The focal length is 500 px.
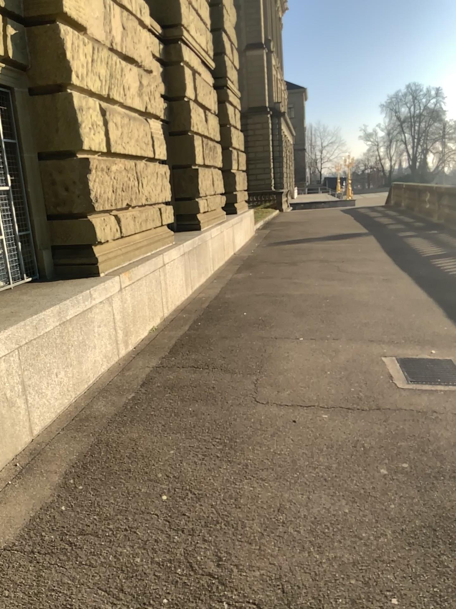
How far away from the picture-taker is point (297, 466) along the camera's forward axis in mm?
2648

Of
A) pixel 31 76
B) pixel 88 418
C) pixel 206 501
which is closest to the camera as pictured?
pixel 206 501

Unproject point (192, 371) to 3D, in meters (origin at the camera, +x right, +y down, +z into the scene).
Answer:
(-0.27, 0.58, 3.98)

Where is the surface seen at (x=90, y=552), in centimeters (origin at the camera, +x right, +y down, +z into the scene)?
(-57, 105, 208)

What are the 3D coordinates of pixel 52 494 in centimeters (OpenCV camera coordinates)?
(-86, 97, 247)

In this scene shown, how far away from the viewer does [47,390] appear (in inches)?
124

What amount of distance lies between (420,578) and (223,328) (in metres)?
3.25

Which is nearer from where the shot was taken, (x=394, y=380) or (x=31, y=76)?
(x=394, y=380)

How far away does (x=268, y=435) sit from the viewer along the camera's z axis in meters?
2.97

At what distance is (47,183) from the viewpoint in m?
4.23

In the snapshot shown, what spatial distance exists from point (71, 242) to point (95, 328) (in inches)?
39.4

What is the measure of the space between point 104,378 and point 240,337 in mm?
1370

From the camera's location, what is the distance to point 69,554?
6.78ft

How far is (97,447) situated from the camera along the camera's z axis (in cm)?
289

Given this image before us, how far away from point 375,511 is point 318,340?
7.74 feet

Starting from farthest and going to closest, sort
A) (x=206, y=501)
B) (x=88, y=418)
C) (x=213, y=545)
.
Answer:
(x=88, y=418)
(x=206, y=501)
(x=213, y=545)

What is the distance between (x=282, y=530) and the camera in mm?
2164

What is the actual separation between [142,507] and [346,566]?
0.95 meters

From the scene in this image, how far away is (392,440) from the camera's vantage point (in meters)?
2.89

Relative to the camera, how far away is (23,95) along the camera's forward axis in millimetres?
4043

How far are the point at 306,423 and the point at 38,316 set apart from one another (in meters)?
1.81

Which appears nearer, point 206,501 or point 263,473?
point 206,501

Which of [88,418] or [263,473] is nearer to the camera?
[263,473]
